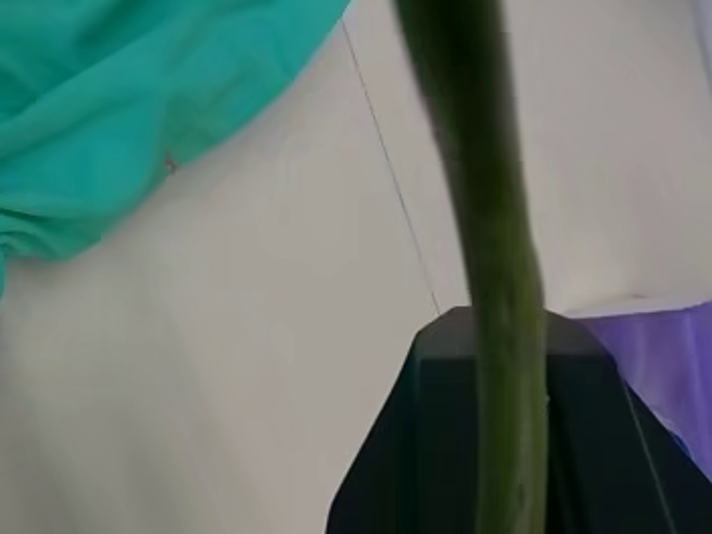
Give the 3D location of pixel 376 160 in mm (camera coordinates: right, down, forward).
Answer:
(7, -33, 247)

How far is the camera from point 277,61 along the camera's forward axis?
0.196 meters

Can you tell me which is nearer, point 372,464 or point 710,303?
point 372,464

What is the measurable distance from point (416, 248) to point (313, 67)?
0.225 feet

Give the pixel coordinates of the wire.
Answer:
(456, 17)

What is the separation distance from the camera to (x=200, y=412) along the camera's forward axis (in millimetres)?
181

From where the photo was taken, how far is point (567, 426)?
67 millimetres

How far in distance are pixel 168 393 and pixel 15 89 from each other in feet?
0.229

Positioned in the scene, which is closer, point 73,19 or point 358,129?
point 73,19

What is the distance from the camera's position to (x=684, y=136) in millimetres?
528

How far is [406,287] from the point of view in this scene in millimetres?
253

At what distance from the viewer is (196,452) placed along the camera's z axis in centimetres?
17.9

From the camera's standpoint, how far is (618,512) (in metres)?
0.061

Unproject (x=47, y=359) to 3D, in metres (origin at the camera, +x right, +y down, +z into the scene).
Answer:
(-0.057, 0.017, 0.152)

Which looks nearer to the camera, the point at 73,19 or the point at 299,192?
the point at 73,19

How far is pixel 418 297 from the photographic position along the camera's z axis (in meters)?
0.258

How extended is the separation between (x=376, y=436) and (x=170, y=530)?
0.375 ft

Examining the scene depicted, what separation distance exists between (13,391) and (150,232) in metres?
0.045
